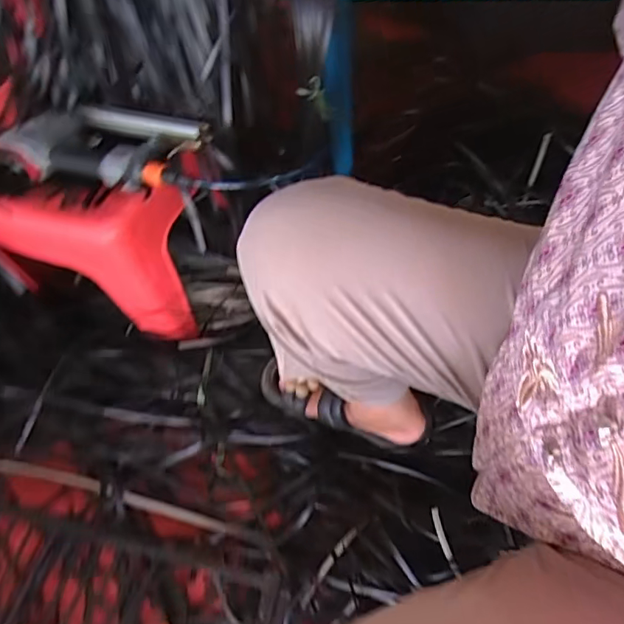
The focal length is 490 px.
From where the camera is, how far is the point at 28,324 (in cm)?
86.1

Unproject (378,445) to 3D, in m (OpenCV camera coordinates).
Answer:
(0.104, 0.201, 0.767)

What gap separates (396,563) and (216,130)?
0.632 metres

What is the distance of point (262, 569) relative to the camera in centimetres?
71.9

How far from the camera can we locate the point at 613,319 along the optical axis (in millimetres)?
219

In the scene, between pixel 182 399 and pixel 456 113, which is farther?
pixel 456 113

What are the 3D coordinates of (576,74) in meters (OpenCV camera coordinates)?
(0.593, -0.534, 1.021)

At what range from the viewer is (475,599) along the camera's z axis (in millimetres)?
314

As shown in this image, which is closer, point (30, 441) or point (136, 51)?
point (136, 51)

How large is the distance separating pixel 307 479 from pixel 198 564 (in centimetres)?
18.2

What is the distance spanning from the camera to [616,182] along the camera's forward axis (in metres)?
0.231

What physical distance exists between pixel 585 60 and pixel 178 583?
128.0 centimetres

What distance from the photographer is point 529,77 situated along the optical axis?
3.719 feet

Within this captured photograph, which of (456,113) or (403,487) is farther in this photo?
(456,113)

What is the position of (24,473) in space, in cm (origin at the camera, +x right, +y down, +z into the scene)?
(-43.1, 23.9, 81.0)

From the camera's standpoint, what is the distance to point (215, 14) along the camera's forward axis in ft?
1.956

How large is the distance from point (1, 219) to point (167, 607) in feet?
1.835

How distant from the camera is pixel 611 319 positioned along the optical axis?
0.723ft

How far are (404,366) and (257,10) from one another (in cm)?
54.6

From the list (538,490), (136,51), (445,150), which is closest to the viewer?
(538,490)

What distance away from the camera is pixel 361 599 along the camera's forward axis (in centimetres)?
67.3

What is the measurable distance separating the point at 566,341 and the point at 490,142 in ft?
3.428

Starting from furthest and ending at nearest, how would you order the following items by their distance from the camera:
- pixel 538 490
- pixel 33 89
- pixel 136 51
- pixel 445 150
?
1. pixel 445 150
2. pixel 33 89
3. pixel 136 51
4. pixel 538 490
